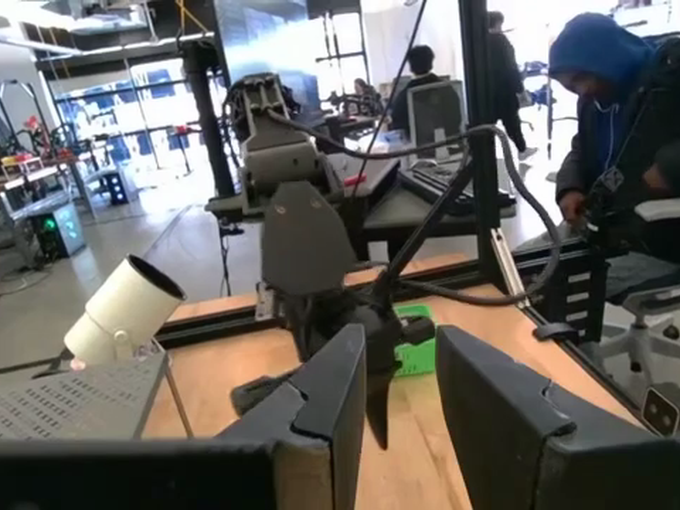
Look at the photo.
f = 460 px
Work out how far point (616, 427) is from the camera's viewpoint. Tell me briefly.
Estimated at 0.2 ft.
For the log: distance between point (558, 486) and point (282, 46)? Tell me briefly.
About 4.9 ft.
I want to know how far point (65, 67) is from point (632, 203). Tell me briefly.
Just about 18.7 ft.
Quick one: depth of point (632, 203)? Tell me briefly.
2.7 ft, roughly.
